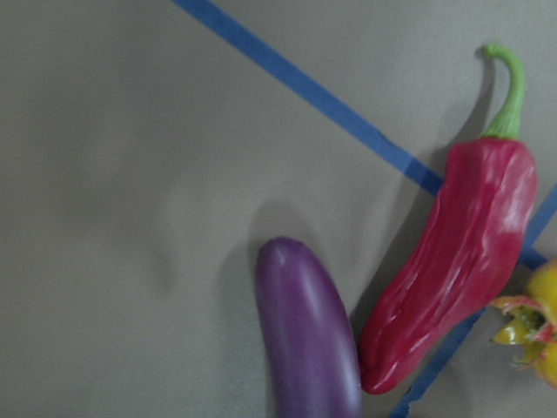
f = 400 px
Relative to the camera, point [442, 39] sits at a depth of 20.1 centimeters.
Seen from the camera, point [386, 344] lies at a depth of 20.4 centimeters.
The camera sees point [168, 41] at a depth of 18.6 centimeters.
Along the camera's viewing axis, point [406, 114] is 20.5 centimeters out.
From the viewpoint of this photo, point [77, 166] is 19.0 centimeters away.
